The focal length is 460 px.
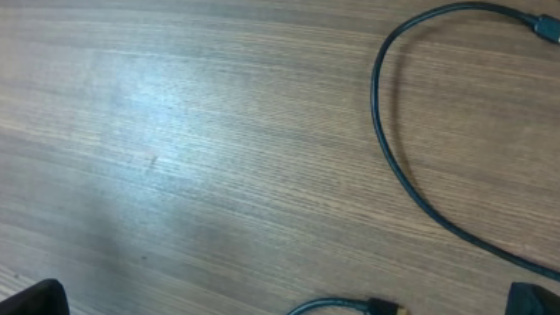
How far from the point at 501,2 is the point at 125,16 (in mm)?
347

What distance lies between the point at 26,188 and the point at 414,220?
0.36m

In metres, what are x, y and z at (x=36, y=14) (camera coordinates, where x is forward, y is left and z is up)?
(0.497, 0.265, 0.155)

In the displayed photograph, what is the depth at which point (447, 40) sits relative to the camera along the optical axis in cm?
35.4

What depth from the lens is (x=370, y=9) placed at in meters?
0.38

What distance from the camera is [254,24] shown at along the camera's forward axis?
411 mm

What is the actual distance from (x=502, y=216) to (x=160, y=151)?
28.1 centimetres

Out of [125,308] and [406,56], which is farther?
[125,308]

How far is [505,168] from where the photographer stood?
322mm

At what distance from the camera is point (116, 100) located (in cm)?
43.8

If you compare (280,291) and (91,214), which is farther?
(91,214)

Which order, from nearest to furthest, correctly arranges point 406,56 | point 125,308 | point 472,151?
1. point 472,151
2. point 406,56
3. point 125,308

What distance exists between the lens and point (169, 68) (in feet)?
1.41

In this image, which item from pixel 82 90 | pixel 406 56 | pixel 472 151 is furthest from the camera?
pixel 82 90

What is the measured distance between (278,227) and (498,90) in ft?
0.64

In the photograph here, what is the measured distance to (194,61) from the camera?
42.1 cm

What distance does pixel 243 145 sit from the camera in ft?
1.27

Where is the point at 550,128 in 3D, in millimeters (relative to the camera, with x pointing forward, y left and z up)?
(319, -193, 21)

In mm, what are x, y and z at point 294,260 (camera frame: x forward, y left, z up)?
(354, -11, -78)

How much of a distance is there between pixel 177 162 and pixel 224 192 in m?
0.05

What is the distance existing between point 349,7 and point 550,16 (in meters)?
0.15

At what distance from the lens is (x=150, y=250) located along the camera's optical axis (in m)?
0.39

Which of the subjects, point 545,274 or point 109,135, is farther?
point 109,135
